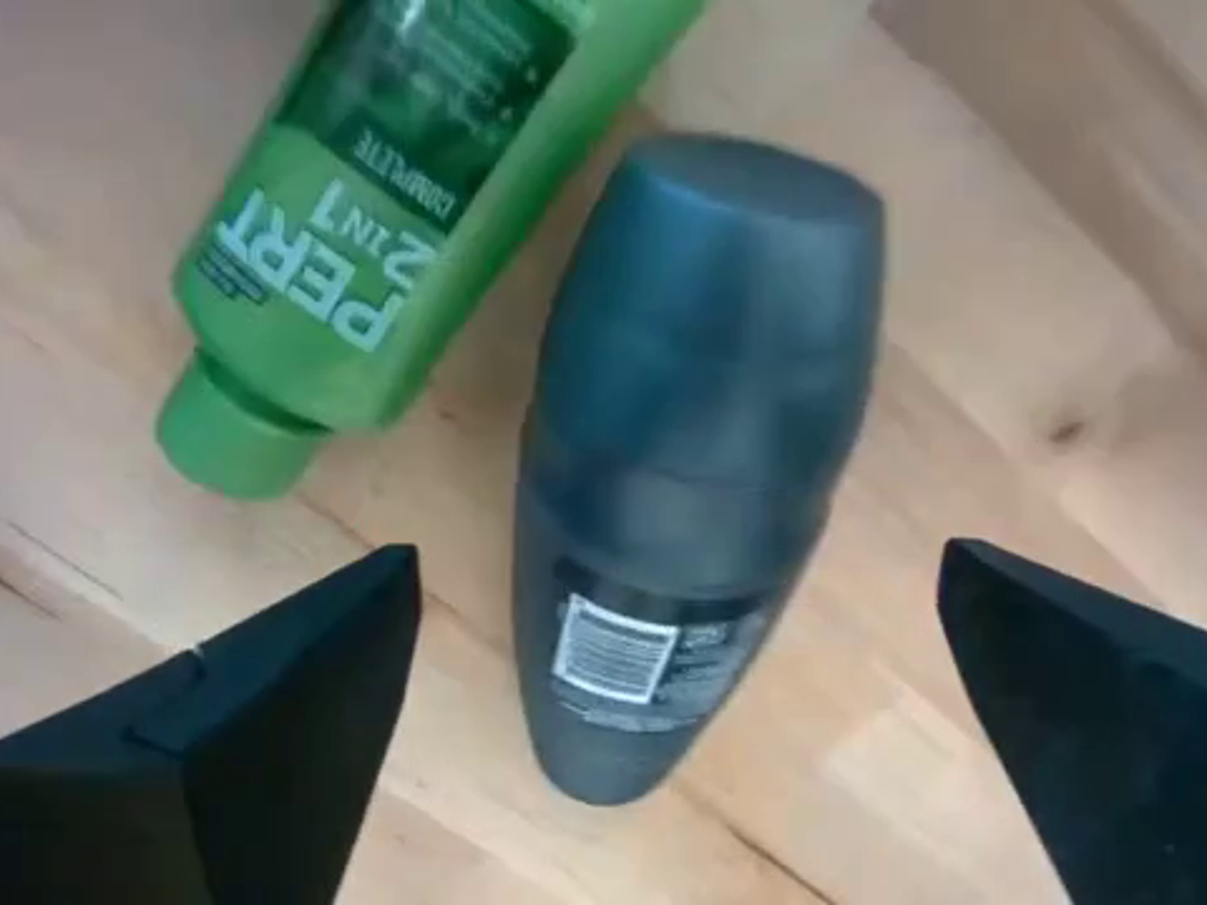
- Seen from the camera, does reaching the grey oval bottle at [690, 453] from its right put the hand between the green bottle at [411, 204] and the grey oval bottle at [690, 453]?
(A) yes (B) no
- (B) no
- With pixel columns counted from the left edge, is the centre column minus the green bottle at [411, 204]'s column negative or positive?
(A) negative (B) positive
- (B) positive
